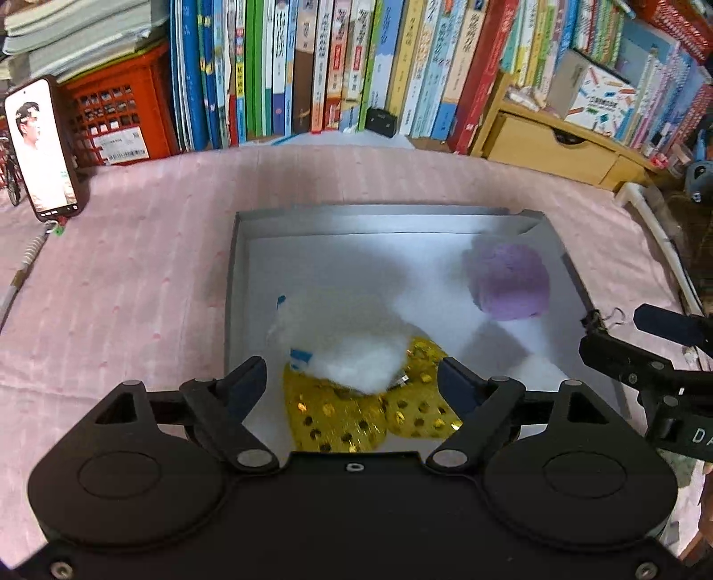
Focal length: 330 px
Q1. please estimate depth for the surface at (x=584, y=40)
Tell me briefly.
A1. Its depth is about 291 millimetres.

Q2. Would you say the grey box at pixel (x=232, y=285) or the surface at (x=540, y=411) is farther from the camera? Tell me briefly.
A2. The grey box at pixel (x=232, y=285) is further.

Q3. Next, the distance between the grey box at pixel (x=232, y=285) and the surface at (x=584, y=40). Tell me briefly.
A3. 545 millimetres

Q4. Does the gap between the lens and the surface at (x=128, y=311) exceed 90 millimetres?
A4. Yes.

